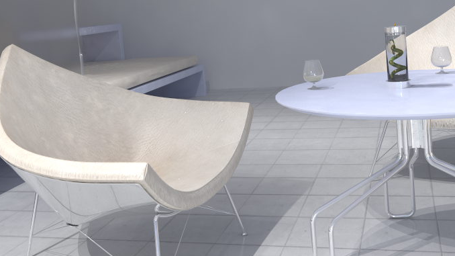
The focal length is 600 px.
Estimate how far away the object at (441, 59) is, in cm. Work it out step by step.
Opposite edges: (441, 46), (441, 73)
Physical size ≈ 9.3 cm
Size in pixels = 73 - 46 = 27 px
Distance from the camera = focal length * physical size / size in pixels = 600 * 9.3 / 27 = 206.7 cm
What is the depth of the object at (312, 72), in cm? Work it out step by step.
Opposite edges: (313, 59), (313, 89)
Physical size ≈ 9.4 cm
Size in pixels = 89 - 59 = 30 px
Distance from the camera = focal length * physical size / size in pixels = 600 * 9.4 / 30 = 188.0 cm
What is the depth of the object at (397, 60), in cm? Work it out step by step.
Opposite edges: (394, 25), (398, 86)
Physical size ≈ 18.6 cm
Size in pixels = sqrt((398 - 394)^2 + (86 - 25)^2) = 61 px
Distance from the camera = focal length * physical size / size in pixels = 600 * 18.6 / 61 = 183.0 cm
